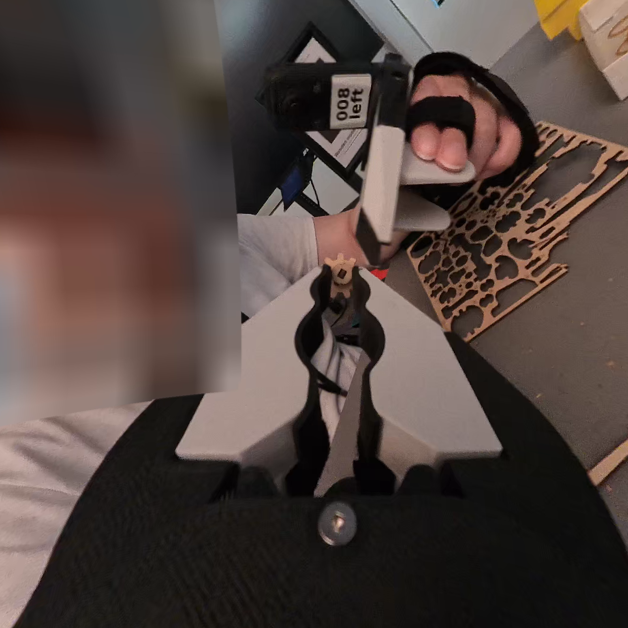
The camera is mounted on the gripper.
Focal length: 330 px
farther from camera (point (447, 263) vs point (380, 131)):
Point (447, 263).
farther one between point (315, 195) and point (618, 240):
Point (315, 195).
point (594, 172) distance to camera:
0.22 metres.
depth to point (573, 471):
0.06 metres.
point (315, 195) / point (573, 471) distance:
2.47 metres.
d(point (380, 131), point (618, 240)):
0.17 metres.
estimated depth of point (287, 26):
1.20 metres.
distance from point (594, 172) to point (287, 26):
1.44 metres.
